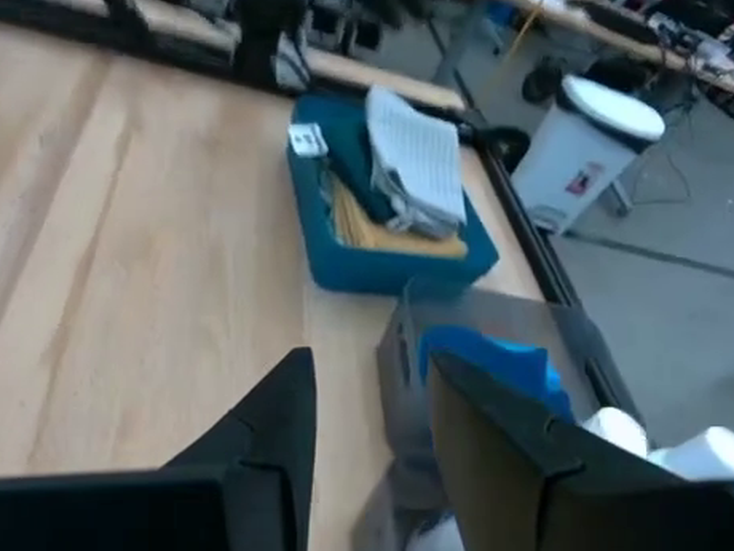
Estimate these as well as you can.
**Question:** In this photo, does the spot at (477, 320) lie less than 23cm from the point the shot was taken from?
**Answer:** No.

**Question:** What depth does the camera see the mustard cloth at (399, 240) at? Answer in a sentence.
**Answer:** The mustard cloth at (399, 240) has a depth from the camera of 51.9cm.

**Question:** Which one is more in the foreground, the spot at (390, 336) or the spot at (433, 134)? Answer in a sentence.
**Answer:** Of the spot at (390, 336) and the spot at (433, 134), the lower depth value goes to the spot at (390, 336).

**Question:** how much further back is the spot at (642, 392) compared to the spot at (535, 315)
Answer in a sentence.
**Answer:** With the spot at (535, 315) set to zero depth, the spot at (642, 392) sits at 146.8cm.

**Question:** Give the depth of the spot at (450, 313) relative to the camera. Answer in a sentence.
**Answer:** The estimated depth of the spot at (450, 313) from the camera is 47.0cm.

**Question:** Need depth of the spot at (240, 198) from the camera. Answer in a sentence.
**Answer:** From the viewpoint of this photo, the spot at (240, 198) is 54.7cm away.

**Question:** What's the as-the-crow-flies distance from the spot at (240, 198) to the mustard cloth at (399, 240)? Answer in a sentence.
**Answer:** A string stretched from the spot at (240, 198) to the mustard cloth at (399, 240) would measure 17.7cm.

